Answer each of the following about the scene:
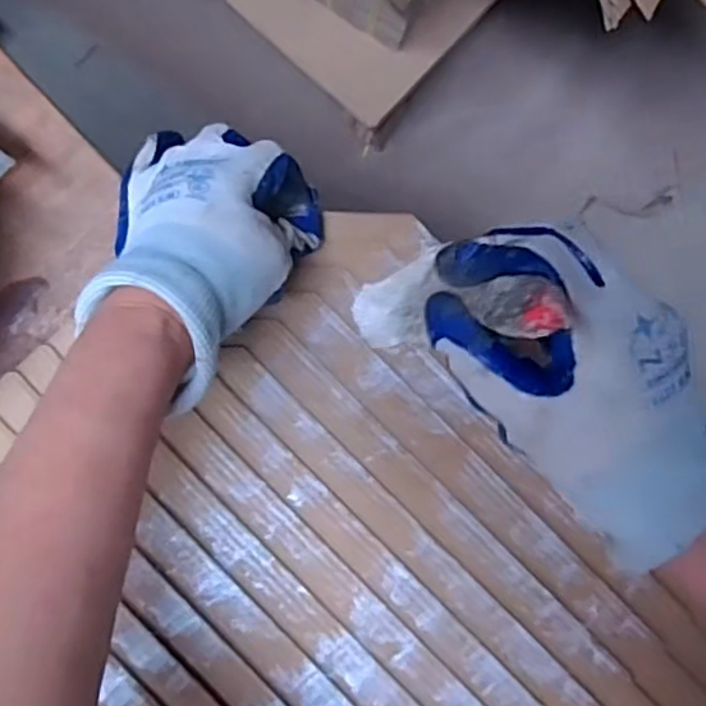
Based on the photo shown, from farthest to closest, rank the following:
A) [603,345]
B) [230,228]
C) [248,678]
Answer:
1. [248,678]
2. [230,228]
3. [603,345]

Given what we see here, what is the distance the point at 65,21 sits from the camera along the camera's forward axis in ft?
3.57

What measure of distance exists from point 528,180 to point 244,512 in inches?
37.80

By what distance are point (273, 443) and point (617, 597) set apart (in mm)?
203

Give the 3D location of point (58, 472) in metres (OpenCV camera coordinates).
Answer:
(-0.099, 0.039, 0.248)

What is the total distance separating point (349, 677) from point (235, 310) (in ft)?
0.65

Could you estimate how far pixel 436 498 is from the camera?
0.40 m

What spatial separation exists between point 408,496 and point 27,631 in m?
0.21

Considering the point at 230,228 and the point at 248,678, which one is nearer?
the point at 230,228

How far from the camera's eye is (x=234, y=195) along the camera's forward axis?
0.33 m

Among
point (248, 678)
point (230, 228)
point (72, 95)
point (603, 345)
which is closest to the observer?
point (603, 345)

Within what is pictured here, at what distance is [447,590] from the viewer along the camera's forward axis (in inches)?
15.69

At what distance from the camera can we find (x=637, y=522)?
0.964ft

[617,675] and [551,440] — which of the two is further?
[617,675]

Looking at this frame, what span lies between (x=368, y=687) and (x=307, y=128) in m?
0.89

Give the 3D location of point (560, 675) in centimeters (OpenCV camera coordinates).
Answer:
(10.7, 16.5, 41.0)

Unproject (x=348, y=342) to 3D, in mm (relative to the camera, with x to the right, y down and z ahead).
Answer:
(-3, -8, 396)

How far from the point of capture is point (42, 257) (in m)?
0.39

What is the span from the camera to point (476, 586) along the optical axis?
1.319ft

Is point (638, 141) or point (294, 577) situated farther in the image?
point (638, 141)

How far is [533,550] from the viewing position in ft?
1.34

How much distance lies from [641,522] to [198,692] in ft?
0.74

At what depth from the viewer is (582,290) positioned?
0.27 metres
